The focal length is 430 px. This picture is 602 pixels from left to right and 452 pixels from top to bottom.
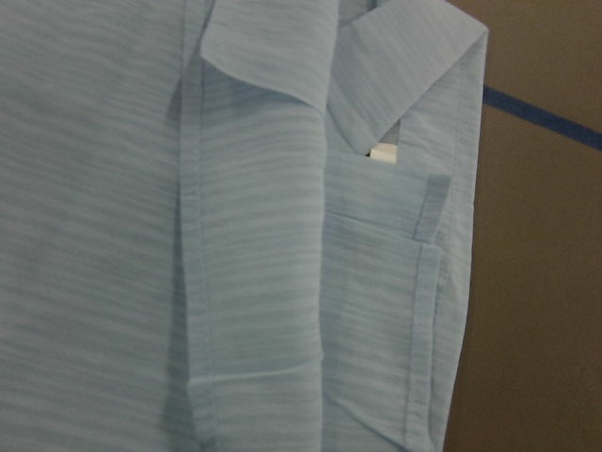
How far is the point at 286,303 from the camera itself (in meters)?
0.161

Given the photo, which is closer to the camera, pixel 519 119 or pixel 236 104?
pixel 236 104

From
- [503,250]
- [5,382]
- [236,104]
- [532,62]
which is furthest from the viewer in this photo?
[532,62]

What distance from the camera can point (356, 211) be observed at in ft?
0.600

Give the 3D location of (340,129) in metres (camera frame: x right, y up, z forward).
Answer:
(0.017, 0.042, 0.190)

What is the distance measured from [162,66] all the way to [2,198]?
76 mm

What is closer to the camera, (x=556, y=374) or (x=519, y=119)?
(x=556, y=374)

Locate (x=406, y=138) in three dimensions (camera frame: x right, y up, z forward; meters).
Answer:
(0.047, 0.039, 0.196)

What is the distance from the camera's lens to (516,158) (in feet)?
0.695

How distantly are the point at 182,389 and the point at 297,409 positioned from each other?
41mm

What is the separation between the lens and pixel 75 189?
0.157 metres

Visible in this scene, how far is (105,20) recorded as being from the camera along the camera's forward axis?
0.173m

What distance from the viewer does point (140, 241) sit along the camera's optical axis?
15.8 centimetres

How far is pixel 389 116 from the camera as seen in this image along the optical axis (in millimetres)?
196

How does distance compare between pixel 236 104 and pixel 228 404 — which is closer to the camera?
pixel 228 404

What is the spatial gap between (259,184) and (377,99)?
0.071m

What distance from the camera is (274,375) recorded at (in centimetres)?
15.7

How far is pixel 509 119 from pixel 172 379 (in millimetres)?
194

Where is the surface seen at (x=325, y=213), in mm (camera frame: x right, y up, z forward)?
(10, 5, 180)

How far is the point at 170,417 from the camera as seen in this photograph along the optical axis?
0.149 metres

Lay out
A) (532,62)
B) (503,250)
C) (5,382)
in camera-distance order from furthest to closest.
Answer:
(532,62)
(503,250)
(5,382)

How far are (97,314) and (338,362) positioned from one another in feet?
0.289

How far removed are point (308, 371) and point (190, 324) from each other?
4.7 centimetres
